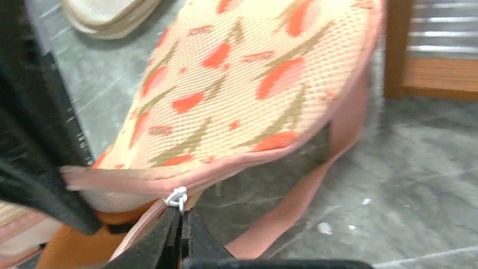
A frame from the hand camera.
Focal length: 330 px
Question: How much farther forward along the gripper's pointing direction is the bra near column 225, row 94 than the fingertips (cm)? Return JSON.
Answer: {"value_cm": 7.6}

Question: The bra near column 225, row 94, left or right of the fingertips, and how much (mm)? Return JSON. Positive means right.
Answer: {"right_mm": 22}

